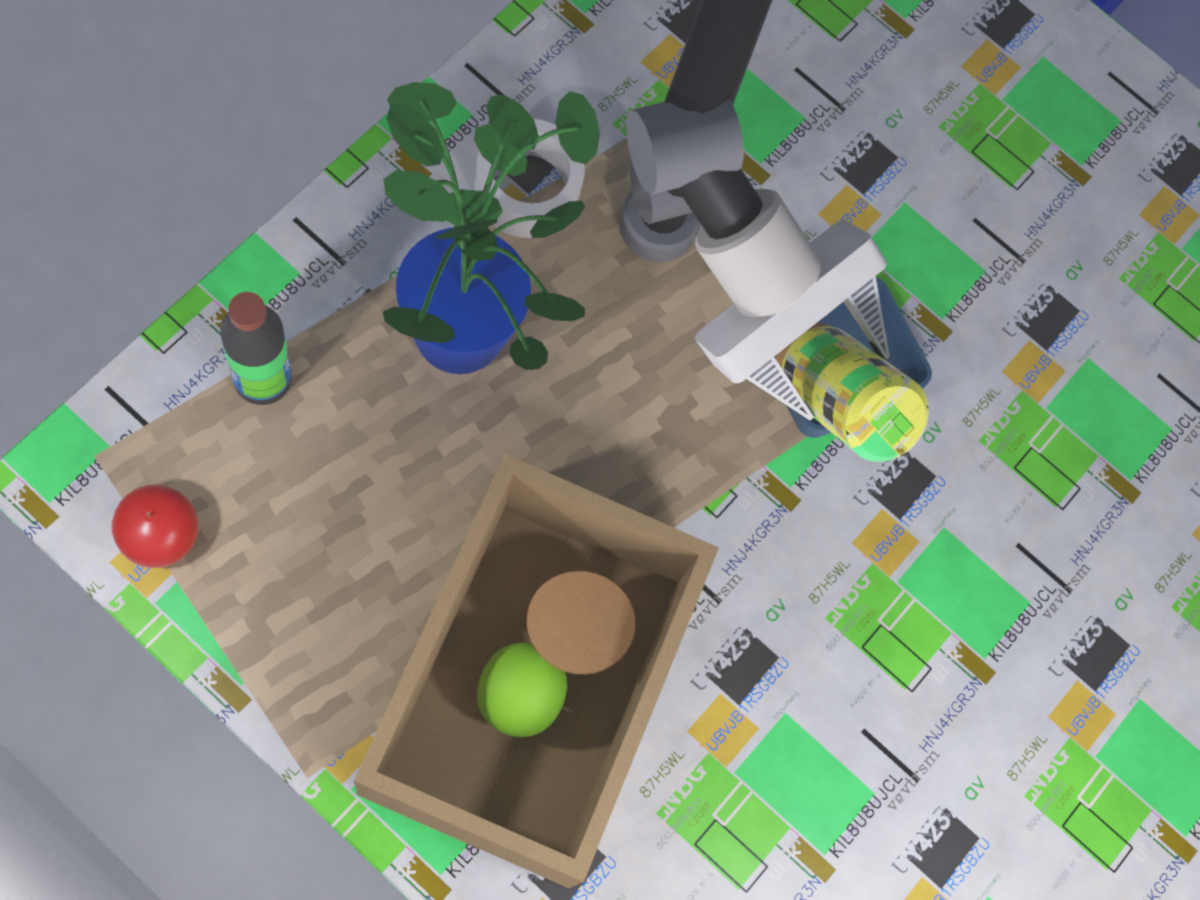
<question>How far is the surface at (620,597) from the bottle at (256,350)?</question>
<answer>Approx. 1.2 feet</answer>
<question>The surface at (563,535): less than 3 feet from camera?</question>
<answer>No</answer>
<question>Depth estimate for the surface at (620,597), please.</question>
<answer>Approx. 4.7 feet</answer>
<question>Which one is less deep in the scene, the jar at (855,392) or the bottle at (256,350)?</question>
<answer>The jar</answer>
<question>What distance separates the coaster at (580,622) from the camera?</question>
<answer>Approx. 4.6 feet</answer>
<question>Tell me how far into the scene the surface at (813,229) sits, measured from the camera.</question>
<answer>Approx. 5.4 feet</answer>
